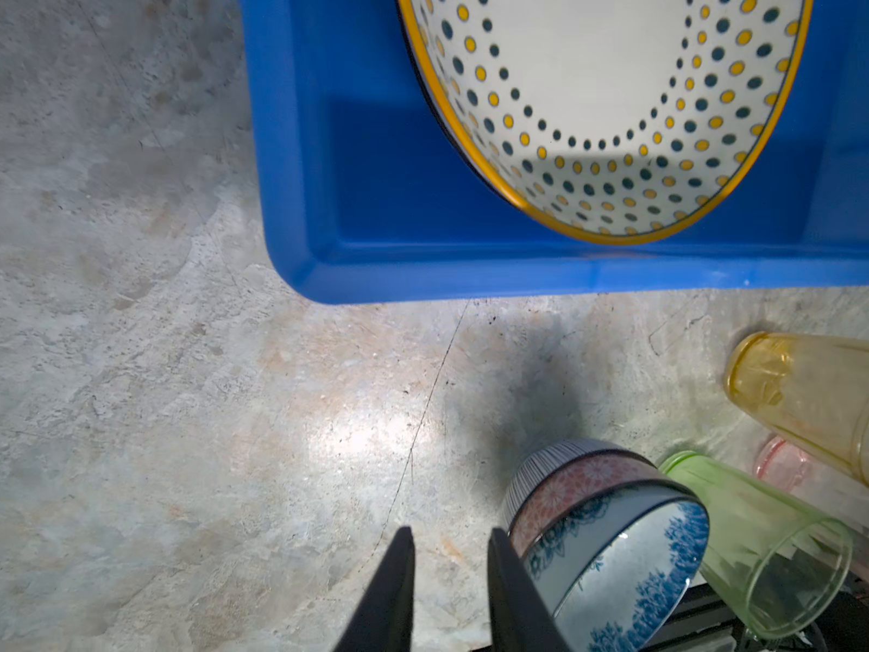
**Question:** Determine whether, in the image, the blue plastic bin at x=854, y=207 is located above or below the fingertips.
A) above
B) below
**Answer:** A

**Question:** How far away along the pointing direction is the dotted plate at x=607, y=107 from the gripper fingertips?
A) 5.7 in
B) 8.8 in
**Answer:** A

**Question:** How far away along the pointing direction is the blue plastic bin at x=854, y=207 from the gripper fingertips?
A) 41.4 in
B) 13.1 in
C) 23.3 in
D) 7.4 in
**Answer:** D

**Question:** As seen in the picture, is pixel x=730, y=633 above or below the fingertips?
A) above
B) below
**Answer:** B

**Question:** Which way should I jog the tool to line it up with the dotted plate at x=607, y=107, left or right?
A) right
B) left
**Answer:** A

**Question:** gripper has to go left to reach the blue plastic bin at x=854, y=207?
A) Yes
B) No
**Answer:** B

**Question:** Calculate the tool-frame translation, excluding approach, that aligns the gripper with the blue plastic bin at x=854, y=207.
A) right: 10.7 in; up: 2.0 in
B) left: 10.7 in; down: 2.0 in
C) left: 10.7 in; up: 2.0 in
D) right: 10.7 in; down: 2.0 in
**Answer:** A

